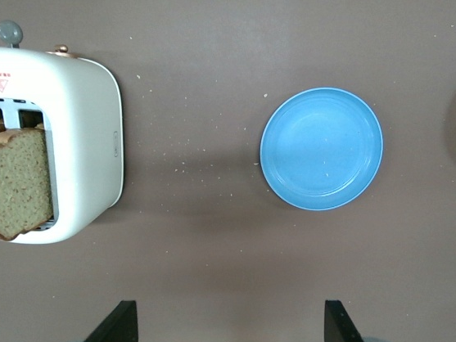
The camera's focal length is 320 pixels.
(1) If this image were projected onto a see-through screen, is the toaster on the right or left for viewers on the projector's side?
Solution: Left.
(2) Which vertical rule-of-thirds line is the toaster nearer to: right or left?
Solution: Left.
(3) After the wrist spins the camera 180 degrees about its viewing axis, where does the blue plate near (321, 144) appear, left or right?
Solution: Left.
